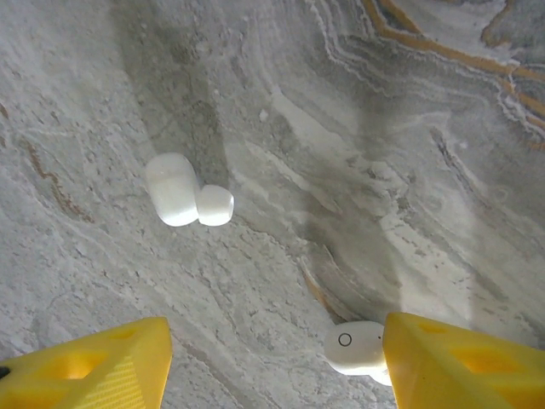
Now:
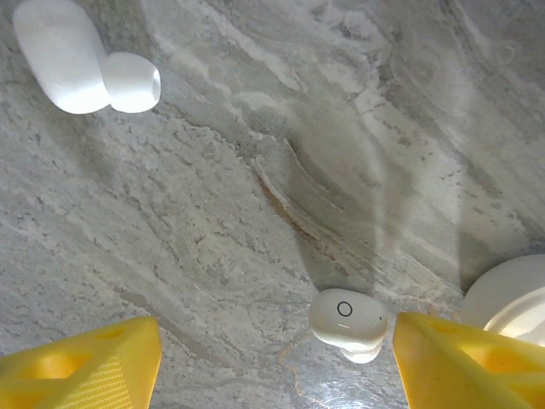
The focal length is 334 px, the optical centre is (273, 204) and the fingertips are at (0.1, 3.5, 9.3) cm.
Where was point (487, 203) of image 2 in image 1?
[495, 305]
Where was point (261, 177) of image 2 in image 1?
[304, 271]
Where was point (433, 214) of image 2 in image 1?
[447, 310]
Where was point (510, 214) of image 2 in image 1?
[517, 316]
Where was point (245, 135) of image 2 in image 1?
[293, 241]
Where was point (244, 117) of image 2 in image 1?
[293, 228]
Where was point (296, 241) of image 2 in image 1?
[331, 322]
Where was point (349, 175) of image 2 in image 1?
[375, 274]
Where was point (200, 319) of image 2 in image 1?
[249, 377]
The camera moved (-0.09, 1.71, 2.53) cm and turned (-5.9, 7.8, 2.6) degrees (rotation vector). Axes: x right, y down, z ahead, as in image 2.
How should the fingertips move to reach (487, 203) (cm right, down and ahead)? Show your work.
In image 1: (495, 305)
Lens distortion: small
Corrected for the turn = (495, 305) rotated by (5.9, -7.8, -2.6) degrees = (434, 254)
Parallax in x = 434 − 487 = -53 px
Pixels from centre = 434 − 273 = 161 px
Depth = (focal length × move right − pixels from centre × move ahead) ÷ parallax = (334 × (-0.09) − 161 × 2.53) ÷ (-53) = (-30.06 − 407.33) ÷ (-53) = -437.39 ÷ (-53) = 8.3 cm
Right of the camera = (x − centre x) × depth ÷ focal length = (487 − 273) × 8.3 ÷ 334 = 5.3 cm
Down from the camera = (y − centre y) × depth ÷ focal length = (203 − 204) × 8.3 ÷ 334 = 0.0 cm
From the fingertips = (right, down, depth) − fingertips = (5.3, 0.0, 8.3) − (0.1, 3.5, 9.3) = (5.2, -3.5, -1.0) cm
Between the fingers? no
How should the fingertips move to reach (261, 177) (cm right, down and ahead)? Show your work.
In image 1: (304, 271)
Lens distortion: small
Corrected for the turn = (304, 271) rotated by (5.9, -7.8, -2.6) degrees = (260, 235)
Parallax in y = 235 − 177 = 58 px
Pixels from centre = 235 − 204 = 31 px
Depth = (focal length × move down − pixels from centre × move ahead) ÷ parallax = (334 × 1.71 − 31 × 2.53) ÷ 58 = (571.14 − 78.43) ÷ 58 = 492.71 ÷ 58 = 8.5 cm
Right of the camera = (x − centre x) × depth ÷ focal length = (261 − 273) × 8.5 ÷ 334 = -0.3 cm
Down from the camera = (y − centre y) × depth ÷ focal length = (177 − 204) × 8.5 ÷ 334 = -0.7 cm
From the fingertips = (right, down, depth) − fingertips = (-0.3, -0.7, 8.5) − (0.1, 3.5, 9.3) = (-0.4, -4.2, -0.8) cm
Between the fingers? no
